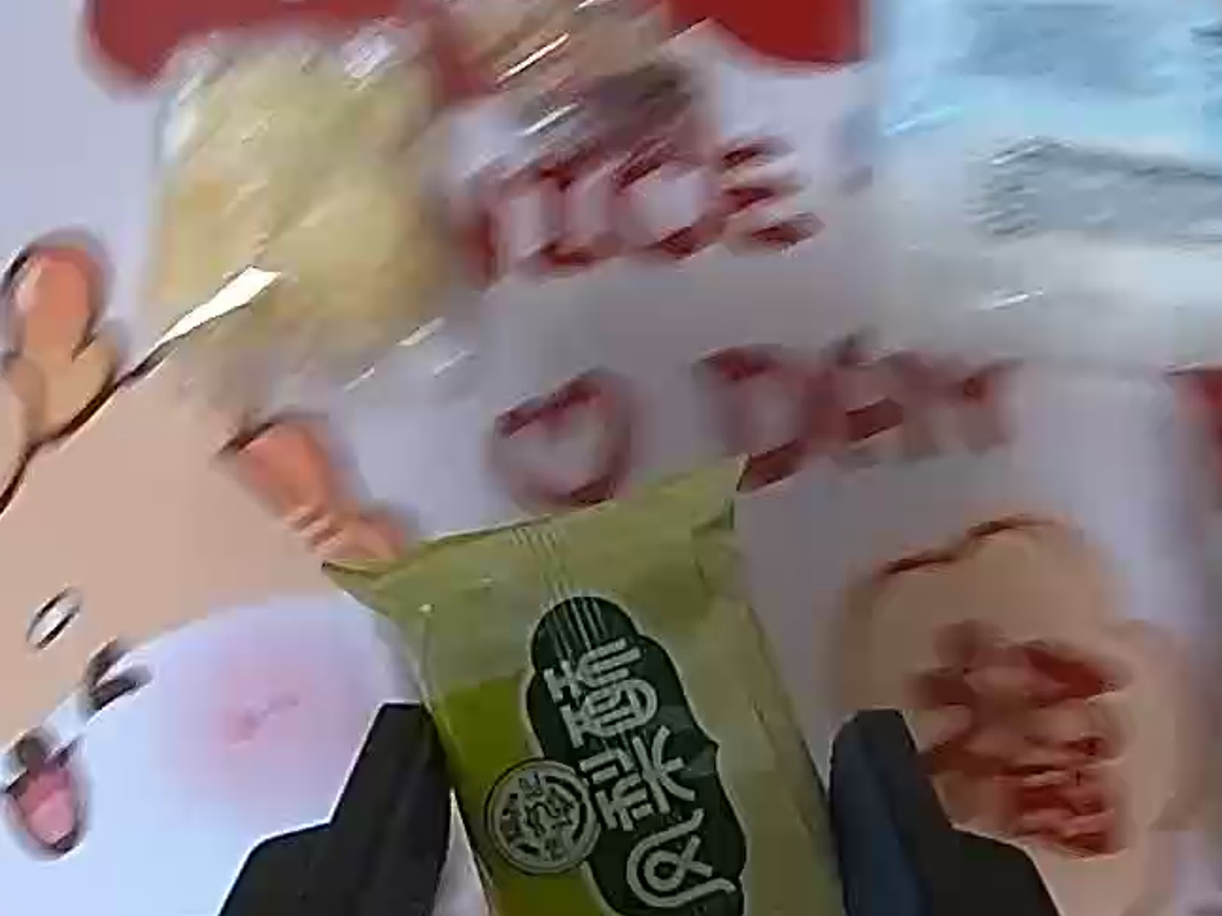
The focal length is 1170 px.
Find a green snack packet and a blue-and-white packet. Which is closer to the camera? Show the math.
Green snack packet: at (614, 663), depth ≈ 11.4 cm
Blue-and-white packet: at (1105, 116), depth ≈ 25.8 cm
Comparison: 11.4 < 25.8
Answer: green snack packet
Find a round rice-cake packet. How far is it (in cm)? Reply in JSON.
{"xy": [293, 191], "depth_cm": 22.8}
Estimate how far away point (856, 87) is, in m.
0.29
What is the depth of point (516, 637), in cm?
11.5
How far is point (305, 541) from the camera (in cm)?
23.1
